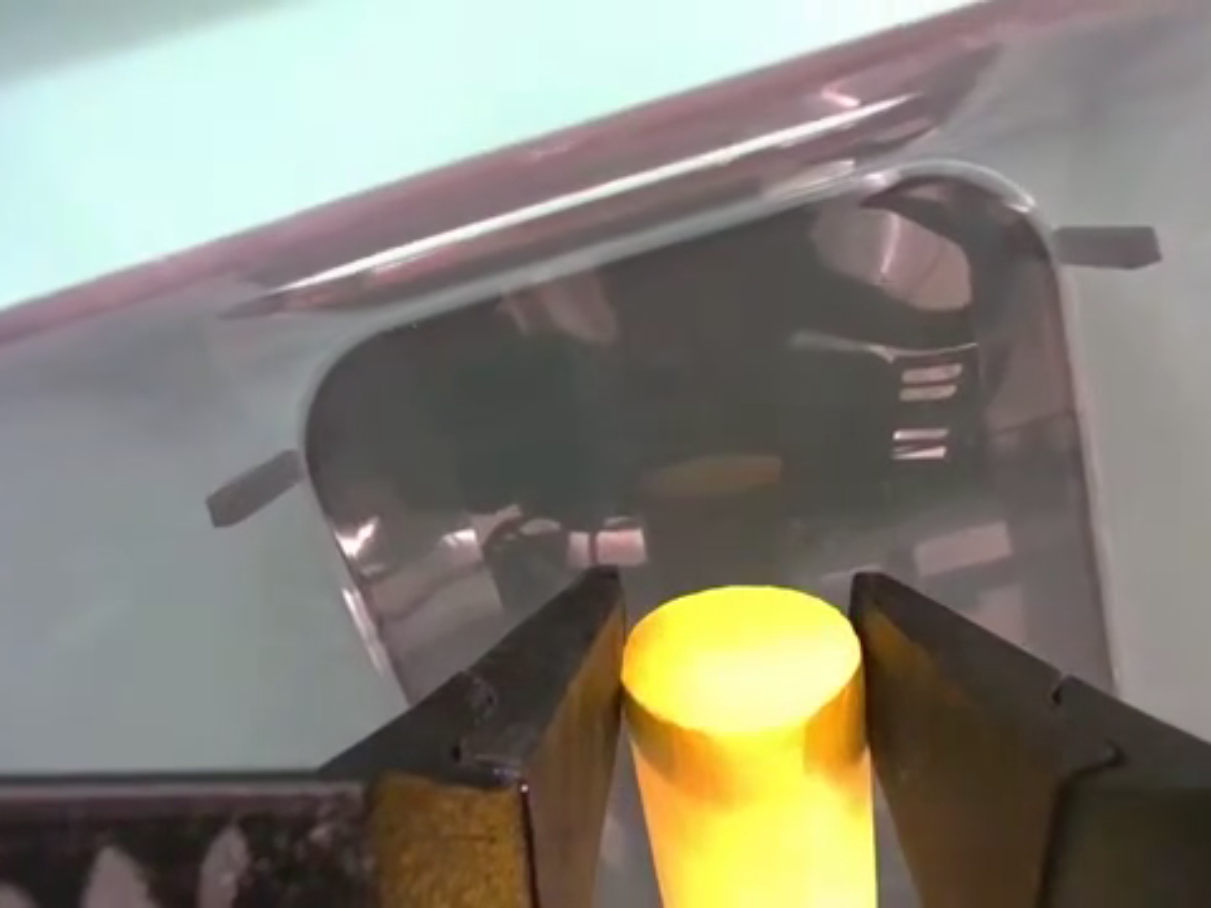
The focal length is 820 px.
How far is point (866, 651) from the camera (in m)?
0.097
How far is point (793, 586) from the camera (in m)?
0.139
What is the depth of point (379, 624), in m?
0.140
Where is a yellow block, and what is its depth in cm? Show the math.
Pixel: (745, 697)
Edges: (636, 761), (865, 741)
Size in pixels = sqrt((865 - 636)^2 + (761 - 741)^2) = 230 px
True size: about 2.6 cm
Distance from the camera = focal length * true size / size in pixels = 820 * 2.6 / 230 = 9.3 cm
